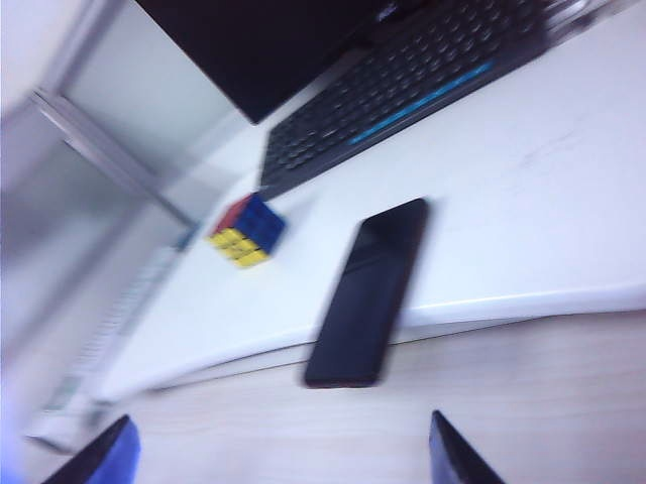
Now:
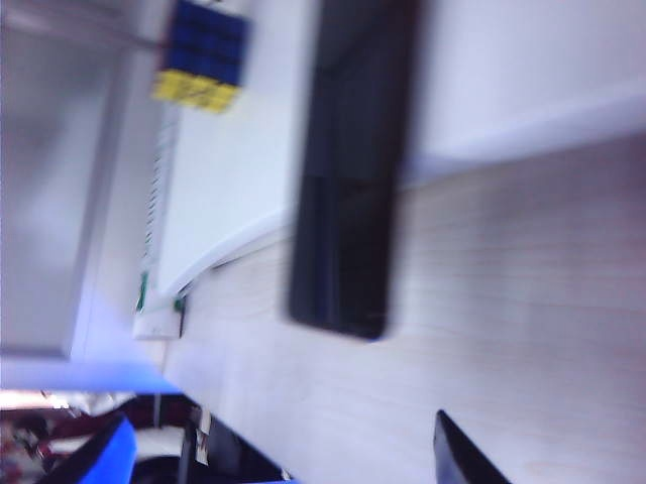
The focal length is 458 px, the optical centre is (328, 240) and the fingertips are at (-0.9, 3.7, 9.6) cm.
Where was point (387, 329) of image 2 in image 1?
[378, 381]
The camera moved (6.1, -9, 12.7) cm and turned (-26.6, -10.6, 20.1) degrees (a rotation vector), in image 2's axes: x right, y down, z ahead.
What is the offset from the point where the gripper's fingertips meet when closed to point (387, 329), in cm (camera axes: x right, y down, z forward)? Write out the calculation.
Match in image 1: (378, 381)
Lens distortion: small
Corrected for the turn = (378, 381) rotated by (26.6, 10.6, -20.1) degrees = (473, 127)
Disparity in y = 127 - 329 = -202 px
Pixels from centre = 127 - 240 = -113 px
Depth = (focal length × move down - pixels from centre × move ahead) / disparity = (458 × (-9) - (-113) × 12.7) / (-202) = (-4122 - (-1435.1)) / (-202) = -2686.9 / (-202) = 13.3 cm
Right of the camera = (x - centre x) × depth / focal length = (387 - 328) × 13.3 / 458 = 1.7 cm
Down from the camera = (y - centre y) × depth / focal length = (329 - 240) × 13.3 / 458 = 2.6 cm
From the fingertips = (right, down, depth) - fingertips = (1.7, 2.6, 13.3) - (-0.9, 3.7, 9.6) = (2.6, -1.1, 3.7) cm
Between the fingers? no
